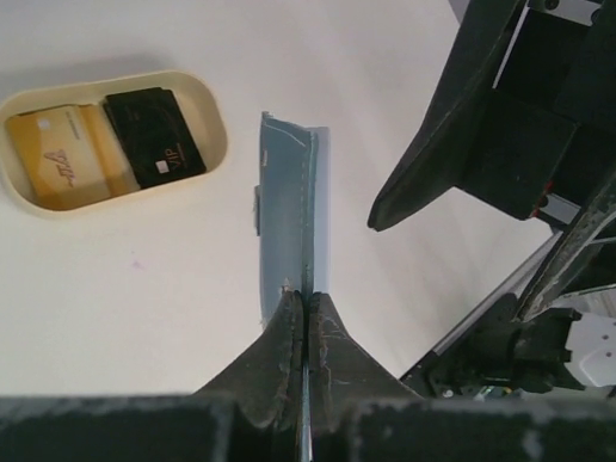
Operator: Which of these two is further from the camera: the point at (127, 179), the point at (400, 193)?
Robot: point at (127, 179)
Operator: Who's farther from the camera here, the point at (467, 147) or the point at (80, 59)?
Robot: point at (80, 59)
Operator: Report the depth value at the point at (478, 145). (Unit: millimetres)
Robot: 241
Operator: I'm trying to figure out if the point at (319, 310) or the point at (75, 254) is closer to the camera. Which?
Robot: point at (319, 310)
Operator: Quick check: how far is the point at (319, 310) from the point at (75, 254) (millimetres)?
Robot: 374
